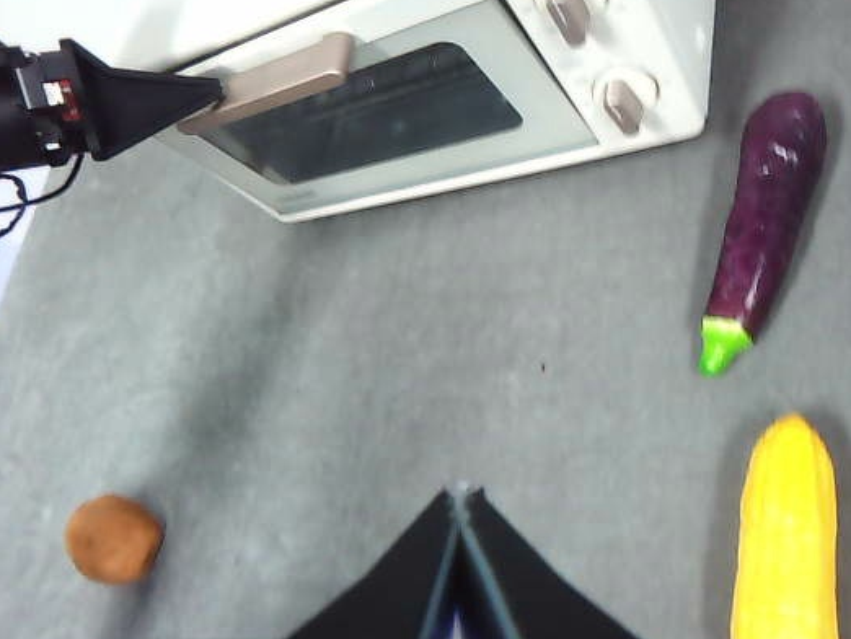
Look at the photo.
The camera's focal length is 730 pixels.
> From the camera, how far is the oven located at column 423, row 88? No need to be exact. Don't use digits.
forty-five centimetres
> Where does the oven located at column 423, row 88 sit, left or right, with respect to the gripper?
left
